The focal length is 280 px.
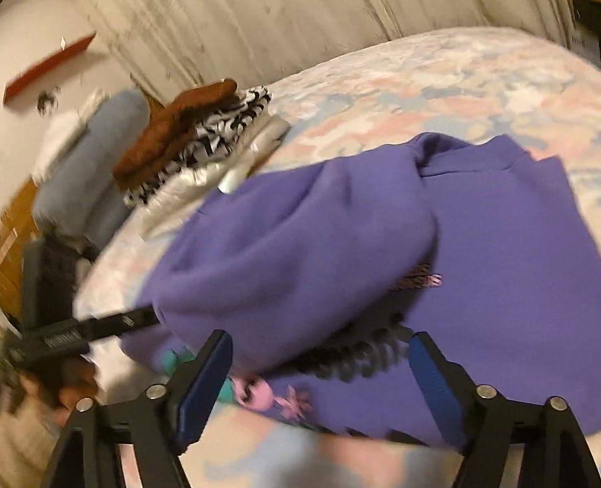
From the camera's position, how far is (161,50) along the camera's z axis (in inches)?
59.73

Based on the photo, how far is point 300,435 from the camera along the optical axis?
0.175 metres

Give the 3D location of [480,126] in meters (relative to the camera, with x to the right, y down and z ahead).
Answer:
(0.260, -0.175, 0.319)

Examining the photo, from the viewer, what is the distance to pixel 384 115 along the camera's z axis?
451 millimetres

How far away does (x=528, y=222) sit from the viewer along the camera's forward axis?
0.185 metres

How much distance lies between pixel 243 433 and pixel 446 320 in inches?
7.36

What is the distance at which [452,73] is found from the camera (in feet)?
1.566

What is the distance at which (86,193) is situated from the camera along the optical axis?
99.2 cm

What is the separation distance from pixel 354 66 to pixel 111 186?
1.168 metres

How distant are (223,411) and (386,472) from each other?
0.152 m

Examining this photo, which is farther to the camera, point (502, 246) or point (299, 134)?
point (299, 134)

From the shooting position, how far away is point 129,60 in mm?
1643

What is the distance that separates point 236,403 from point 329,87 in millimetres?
769

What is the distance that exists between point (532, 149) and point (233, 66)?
1.803 meters

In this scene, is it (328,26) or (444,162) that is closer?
(444,162)

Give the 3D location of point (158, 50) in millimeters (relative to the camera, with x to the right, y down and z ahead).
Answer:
(-1069, -1469, 1531)

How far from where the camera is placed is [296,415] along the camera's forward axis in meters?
0.177

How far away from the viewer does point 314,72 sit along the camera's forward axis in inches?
36.68

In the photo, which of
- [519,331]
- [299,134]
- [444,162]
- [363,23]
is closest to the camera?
[519,331]

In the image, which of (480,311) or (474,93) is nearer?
(480,311)

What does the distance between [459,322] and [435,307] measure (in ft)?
0.073

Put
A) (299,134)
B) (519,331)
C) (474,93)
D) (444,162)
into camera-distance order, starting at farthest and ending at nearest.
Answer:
(299,134) → (474,93) → (444,162) → (519,331)

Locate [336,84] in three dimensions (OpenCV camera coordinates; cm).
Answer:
(10.0, -45.8, 70.0)
